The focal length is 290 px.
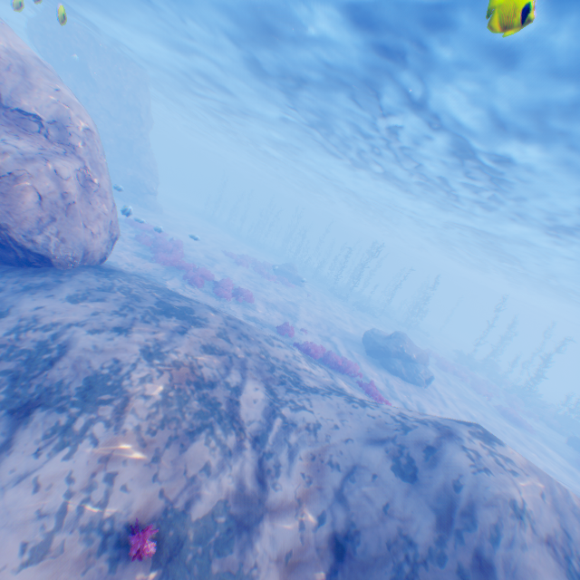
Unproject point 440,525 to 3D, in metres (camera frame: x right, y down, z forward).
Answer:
(2.25, 3.51, 4.32)

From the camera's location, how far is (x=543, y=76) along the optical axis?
895 cm

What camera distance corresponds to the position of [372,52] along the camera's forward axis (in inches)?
451

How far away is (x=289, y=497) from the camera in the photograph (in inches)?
181

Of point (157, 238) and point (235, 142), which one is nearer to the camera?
point (157, 238)

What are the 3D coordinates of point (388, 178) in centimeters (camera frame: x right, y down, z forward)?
(878, -991, 2589)

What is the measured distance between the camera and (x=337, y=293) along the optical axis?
39062mm

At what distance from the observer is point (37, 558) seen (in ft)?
10.3

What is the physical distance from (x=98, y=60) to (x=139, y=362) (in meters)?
35.7

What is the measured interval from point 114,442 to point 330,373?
7488 mm

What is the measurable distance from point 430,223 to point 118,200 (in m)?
34.2

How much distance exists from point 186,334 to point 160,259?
37.9 ft

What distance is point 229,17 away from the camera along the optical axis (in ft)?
45.4

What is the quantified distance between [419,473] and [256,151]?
150 feet

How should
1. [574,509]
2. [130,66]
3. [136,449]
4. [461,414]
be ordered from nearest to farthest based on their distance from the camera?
1. [136,449]
2. [574,509]
3. [461,414]
4. [130,66]

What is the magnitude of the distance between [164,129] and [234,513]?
8761cm

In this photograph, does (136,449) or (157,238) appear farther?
(157,238)

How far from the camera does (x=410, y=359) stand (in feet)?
61.8

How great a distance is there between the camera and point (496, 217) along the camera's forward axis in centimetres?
2244

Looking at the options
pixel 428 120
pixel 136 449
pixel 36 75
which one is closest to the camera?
pixel 136 449

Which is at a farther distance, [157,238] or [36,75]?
[157,238]

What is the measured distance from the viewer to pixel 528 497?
458 cm

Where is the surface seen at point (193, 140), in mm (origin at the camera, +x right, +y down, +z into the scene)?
(-22090, -34328, 66375)
